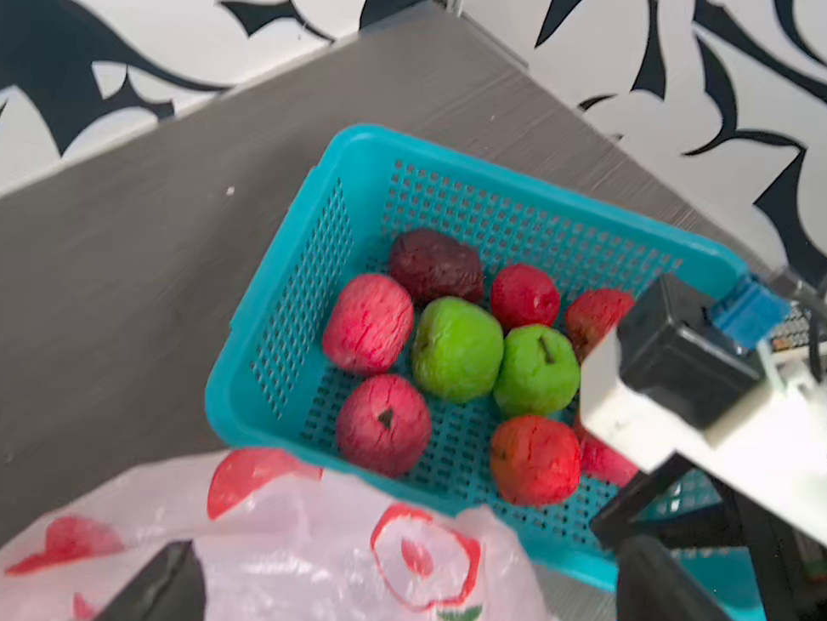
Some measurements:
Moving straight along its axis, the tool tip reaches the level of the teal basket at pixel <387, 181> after 15.7 in.
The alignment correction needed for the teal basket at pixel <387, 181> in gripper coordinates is 0.2 in left and 3.0 in down.
